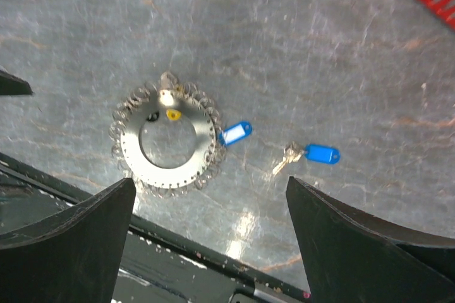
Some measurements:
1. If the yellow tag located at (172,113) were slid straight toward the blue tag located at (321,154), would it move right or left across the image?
Right
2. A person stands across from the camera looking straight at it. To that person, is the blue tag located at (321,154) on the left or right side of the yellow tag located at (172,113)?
Left
